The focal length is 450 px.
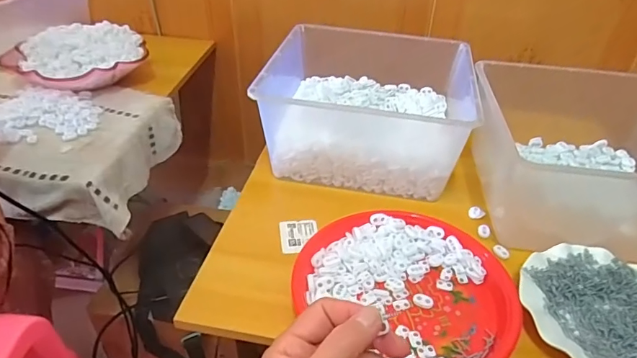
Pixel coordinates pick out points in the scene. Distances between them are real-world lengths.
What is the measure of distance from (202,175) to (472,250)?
0.917m

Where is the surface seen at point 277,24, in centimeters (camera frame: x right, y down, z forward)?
(-9.4, -35.8, 106.5)

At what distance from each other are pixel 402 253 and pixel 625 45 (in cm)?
71.3

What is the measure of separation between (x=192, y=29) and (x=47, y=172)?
52.2 centimetres

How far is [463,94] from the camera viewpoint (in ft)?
2.414

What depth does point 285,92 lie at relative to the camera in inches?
28.81

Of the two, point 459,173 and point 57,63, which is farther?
point 57,63

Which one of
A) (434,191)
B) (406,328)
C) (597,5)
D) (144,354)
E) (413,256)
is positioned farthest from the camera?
(597,5)

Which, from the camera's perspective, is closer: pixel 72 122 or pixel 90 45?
pixel 72 122

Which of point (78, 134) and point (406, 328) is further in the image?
point (78, 134)

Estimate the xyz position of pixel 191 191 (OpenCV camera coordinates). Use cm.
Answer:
(-36.3, 3.7, 128.8)

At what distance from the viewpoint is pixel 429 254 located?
54.2 centimetres

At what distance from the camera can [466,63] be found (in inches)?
28.02

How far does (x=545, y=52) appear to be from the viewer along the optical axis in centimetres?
99.0

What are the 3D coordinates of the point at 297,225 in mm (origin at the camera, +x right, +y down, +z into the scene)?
(-28, 63, 591)

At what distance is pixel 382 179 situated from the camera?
2.080 feet

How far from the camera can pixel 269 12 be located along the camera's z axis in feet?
3.447

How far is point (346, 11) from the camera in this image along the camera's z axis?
3.307ft

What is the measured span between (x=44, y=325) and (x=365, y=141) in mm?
432

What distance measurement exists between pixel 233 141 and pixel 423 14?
579 mm

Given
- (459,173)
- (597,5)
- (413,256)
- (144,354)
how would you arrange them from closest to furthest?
(413,256), (459,173), (144,354), (597,5)

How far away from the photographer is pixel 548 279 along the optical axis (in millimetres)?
503

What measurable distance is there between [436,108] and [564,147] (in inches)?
8.30
